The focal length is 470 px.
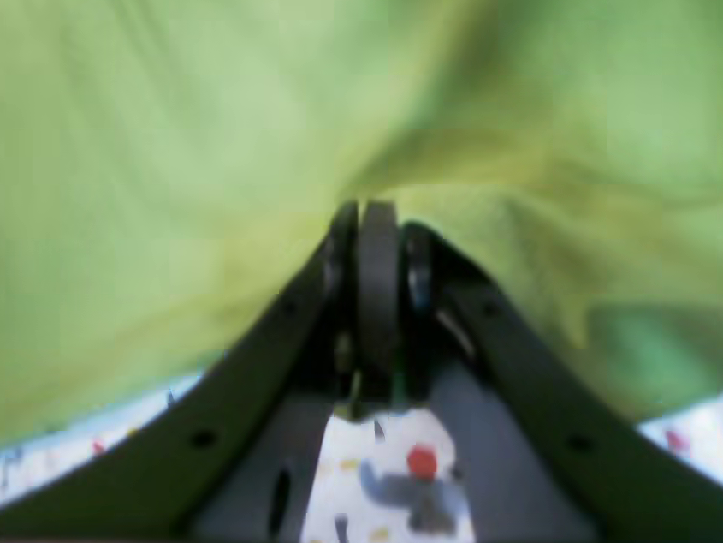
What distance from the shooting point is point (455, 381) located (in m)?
0.085

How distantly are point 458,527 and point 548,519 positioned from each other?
5.26 inches

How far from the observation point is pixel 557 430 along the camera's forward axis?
5.9 centimetres

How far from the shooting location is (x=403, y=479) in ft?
0.590

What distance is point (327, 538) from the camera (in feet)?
0.644

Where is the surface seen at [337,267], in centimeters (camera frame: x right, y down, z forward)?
(-0.5, -0.1, 9.4)

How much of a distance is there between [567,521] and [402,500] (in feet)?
0.470

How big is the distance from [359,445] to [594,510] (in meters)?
0.148

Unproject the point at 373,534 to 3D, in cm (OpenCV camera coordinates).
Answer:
(0.5, 10.5, 18.7)

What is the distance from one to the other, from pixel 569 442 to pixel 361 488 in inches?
5.82

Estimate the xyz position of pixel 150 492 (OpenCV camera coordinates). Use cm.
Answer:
(-2.2, 2.4, 5.1)

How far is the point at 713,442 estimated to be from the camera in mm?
135

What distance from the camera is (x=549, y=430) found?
59 mm

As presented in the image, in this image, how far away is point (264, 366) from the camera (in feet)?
0.235

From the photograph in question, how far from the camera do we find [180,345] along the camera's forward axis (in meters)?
0.177

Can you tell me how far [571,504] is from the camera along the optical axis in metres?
0.050
